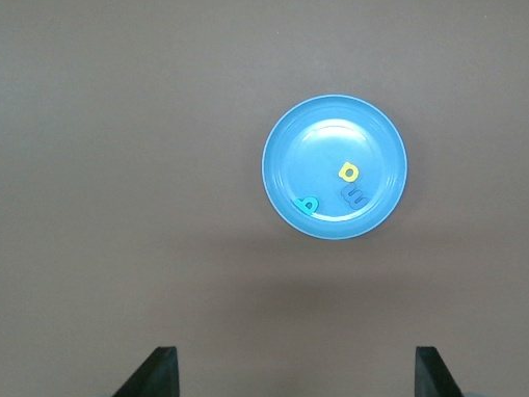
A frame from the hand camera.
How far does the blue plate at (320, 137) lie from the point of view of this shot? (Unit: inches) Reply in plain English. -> From where the picture was taken, the blue plate at (320, 137) is about 22.1 inches away.
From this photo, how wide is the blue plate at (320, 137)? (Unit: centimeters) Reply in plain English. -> The blue plate at (320, 137) is approximately 20.0 centimeters in width.
